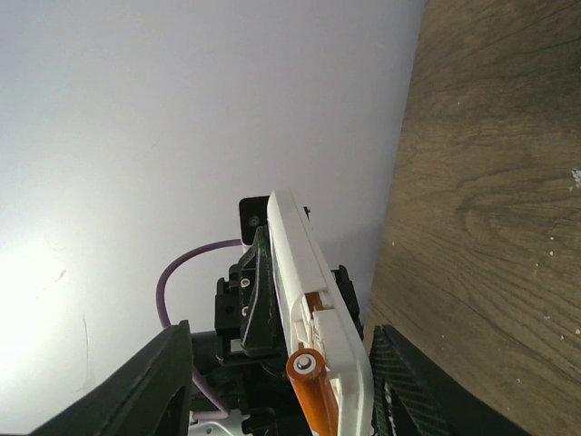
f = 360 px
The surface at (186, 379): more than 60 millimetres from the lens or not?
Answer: yes
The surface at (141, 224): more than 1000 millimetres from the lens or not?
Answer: no
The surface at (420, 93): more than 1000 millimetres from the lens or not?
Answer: no
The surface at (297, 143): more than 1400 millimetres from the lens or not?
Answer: no
